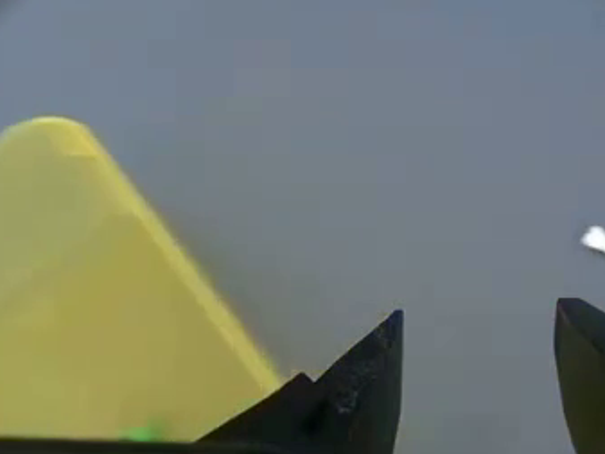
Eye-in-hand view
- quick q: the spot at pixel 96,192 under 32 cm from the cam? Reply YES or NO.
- YES.
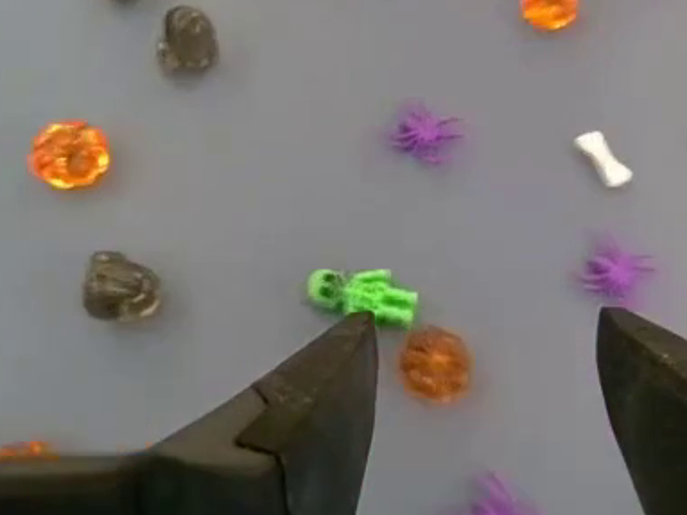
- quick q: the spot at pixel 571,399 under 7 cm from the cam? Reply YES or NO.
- NO.
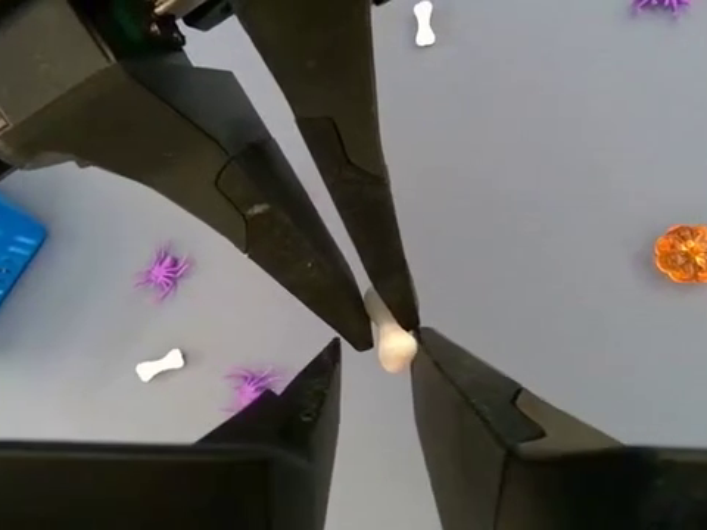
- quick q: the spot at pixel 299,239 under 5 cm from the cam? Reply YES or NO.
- NO.
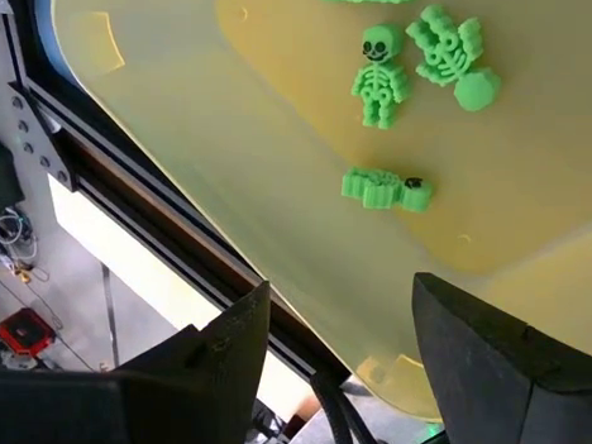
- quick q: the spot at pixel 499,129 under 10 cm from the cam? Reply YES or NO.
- NO.
